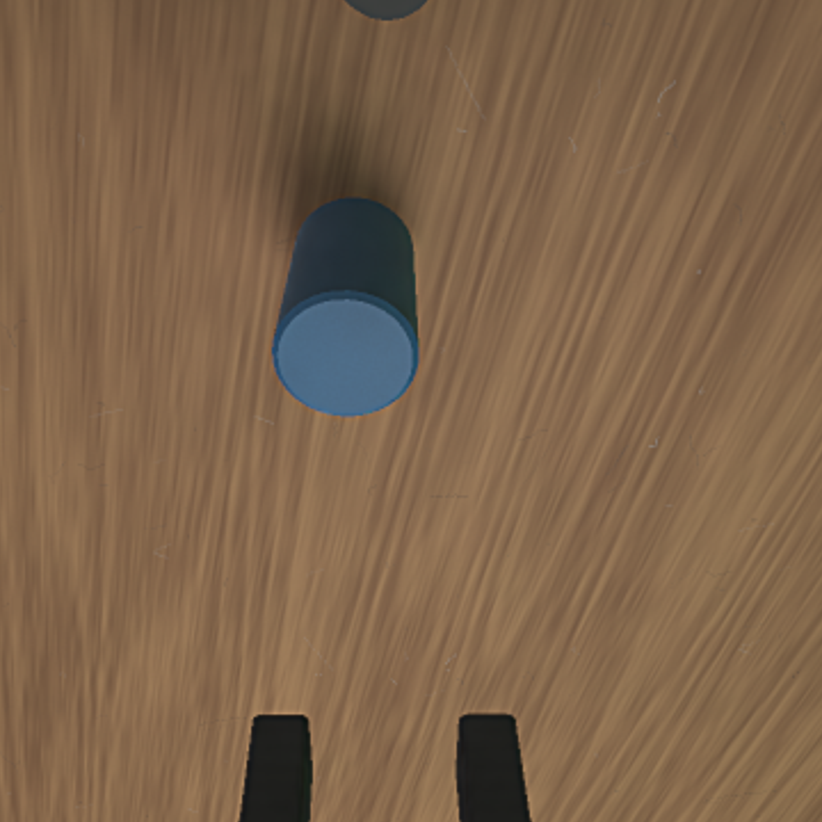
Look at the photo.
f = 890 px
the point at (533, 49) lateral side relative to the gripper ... right
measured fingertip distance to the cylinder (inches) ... 3.9
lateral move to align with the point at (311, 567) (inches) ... 0.9 left
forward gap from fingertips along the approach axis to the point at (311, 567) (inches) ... 6.1
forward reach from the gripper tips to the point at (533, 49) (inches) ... 6.2
